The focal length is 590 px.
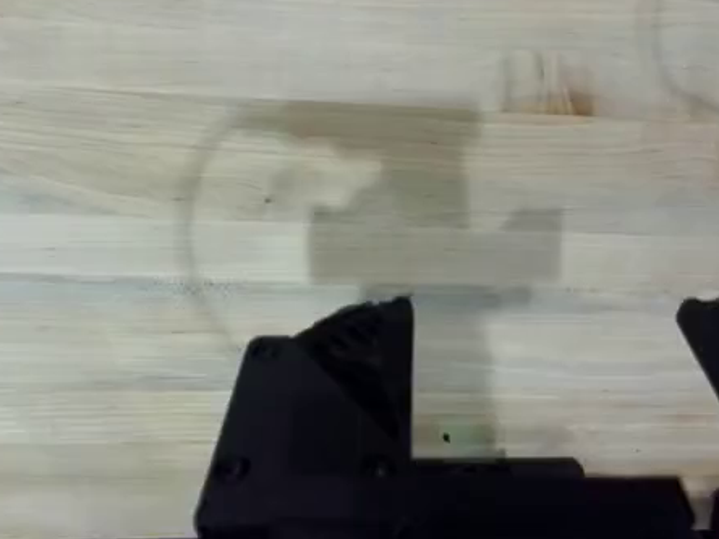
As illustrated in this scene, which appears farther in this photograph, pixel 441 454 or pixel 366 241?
pixel 441 454

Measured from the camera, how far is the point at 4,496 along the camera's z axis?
50.2 cm

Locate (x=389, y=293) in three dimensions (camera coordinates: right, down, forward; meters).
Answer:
(0.025, 0.019, 0.473)

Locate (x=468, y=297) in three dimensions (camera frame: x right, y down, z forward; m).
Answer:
(0.089, 0.022, 0.472)

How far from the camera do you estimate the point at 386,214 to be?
46.1 cm

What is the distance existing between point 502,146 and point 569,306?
0.143 metres

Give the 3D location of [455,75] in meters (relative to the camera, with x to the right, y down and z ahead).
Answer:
(0.073, -0.147, 0.442)

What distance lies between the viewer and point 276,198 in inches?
18.09

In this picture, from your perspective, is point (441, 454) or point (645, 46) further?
point (441, 454)

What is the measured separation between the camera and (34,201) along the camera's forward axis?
1.513 ft

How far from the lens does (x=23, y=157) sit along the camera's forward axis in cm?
45.5

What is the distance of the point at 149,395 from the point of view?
1.599 ft

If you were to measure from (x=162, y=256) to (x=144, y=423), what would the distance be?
137mm

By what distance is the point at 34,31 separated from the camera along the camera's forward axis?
44.0 centimetres

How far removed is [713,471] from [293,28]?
512 millimetres

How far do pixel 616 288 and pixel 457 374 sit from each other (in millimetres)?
149

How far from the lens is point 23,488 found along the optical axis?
50.1 centimetres

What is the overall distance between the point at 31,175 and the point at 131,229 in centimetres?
7.9

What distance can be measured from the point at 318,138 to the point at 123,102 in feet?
0.466

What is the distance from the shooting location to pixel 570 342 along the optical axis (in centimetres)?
47.9

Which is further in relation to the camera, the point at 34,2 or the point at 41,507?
the point at 41,507
